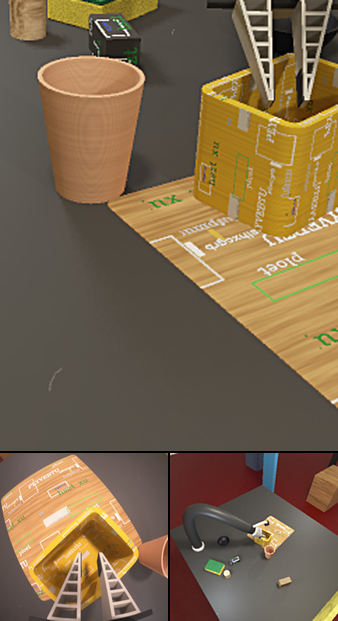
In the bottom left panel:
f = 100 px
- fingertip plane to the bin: 2.4 inches
